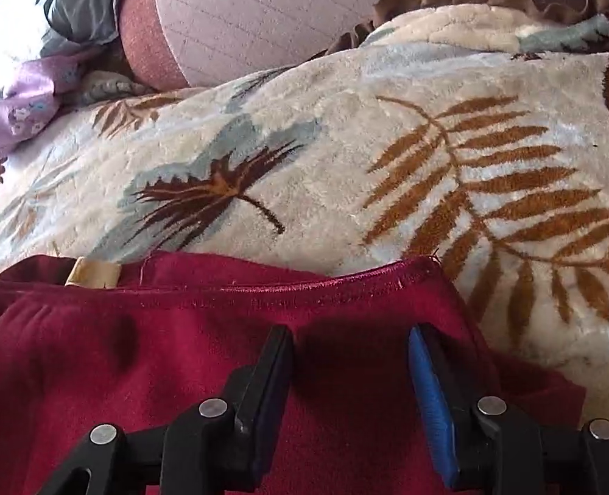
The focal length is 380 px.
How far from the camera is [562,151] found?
0.15 meters

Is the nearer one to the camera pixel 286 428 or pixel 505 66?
pixel 286 428

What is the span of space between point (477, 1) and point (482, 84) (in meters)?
0.10

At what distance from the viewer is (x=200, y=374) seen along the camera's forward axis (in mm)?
131

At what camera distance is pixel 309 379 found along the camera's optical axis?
119 mm

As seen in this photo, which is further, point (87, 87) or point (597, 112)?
point (87, 87)

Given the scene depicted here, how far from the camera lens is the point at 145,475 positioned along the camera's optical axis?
69 millimetres

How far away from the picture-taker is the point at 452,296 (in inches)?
4.51

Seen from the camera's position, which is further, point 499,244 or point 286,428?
point 499,244

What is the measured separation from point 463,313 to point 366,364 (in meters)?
0.04

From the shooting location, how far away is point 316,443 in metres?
0.11

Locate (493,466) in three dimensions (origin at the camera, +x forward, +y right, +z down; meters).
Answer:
(0.058, 0.036, 0.044)

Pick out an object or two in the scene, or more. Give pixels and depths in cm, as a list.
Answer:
- small tan tag (93, 273): 19.1 cm

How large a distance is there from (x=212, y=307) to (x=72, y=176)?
28.9 cm

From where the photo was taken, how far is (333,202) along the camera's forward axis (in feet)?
0.59

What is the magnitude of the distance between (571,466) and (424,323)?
0.06 meters

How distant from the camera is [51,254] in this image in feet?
0.84

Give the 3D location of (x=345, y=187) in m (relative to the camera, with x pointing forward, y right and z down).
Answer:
(0.184, 0.020, -0.030)
